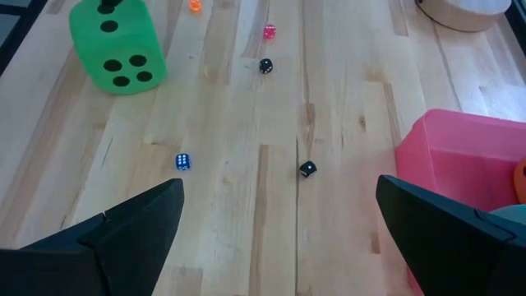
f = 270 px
[request] What move, in meters along the camera axes (x right, y down, z forward), would bring the gripper's fingertips exactly to the teal die?
[reply] (-0.152, -0.120, 0.150)
